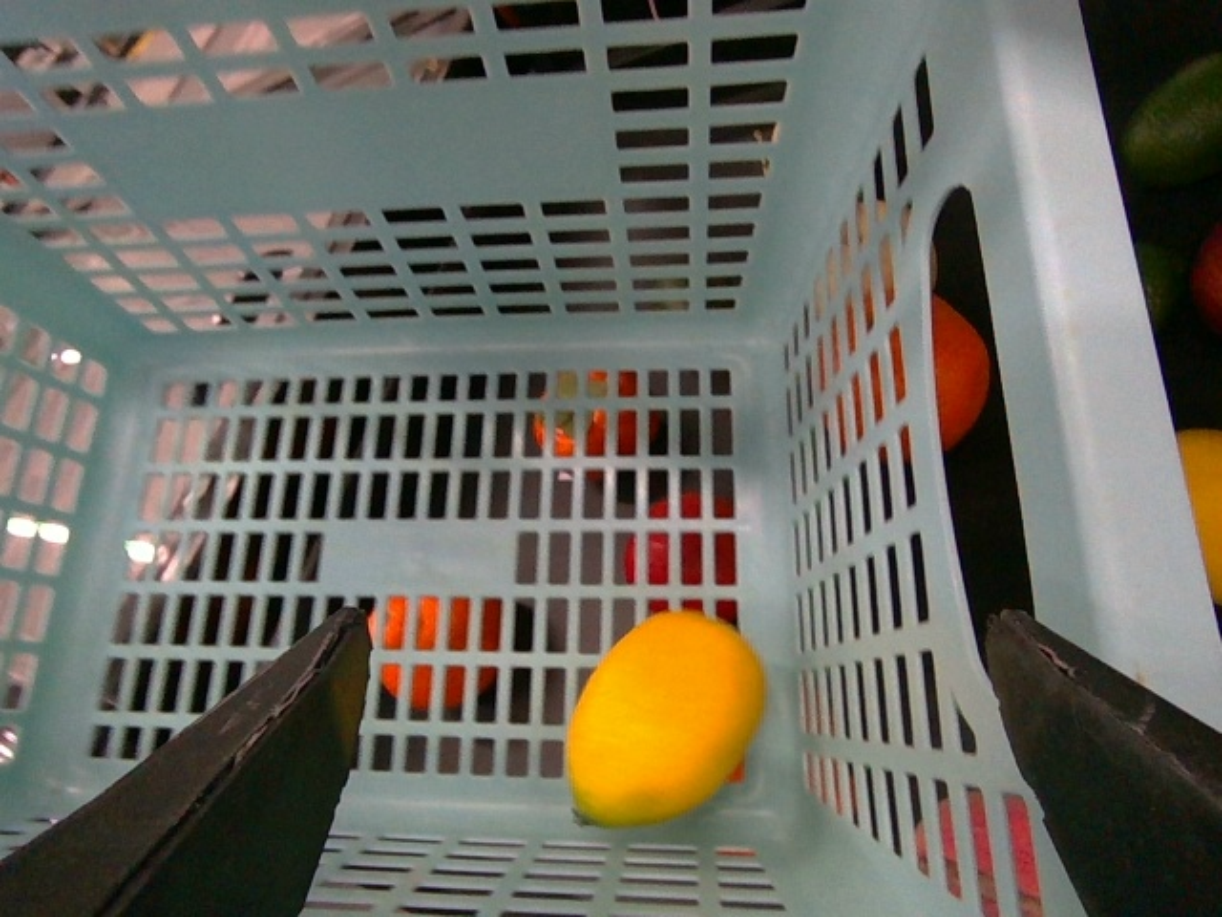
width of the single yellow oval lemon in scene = 0.063 metres
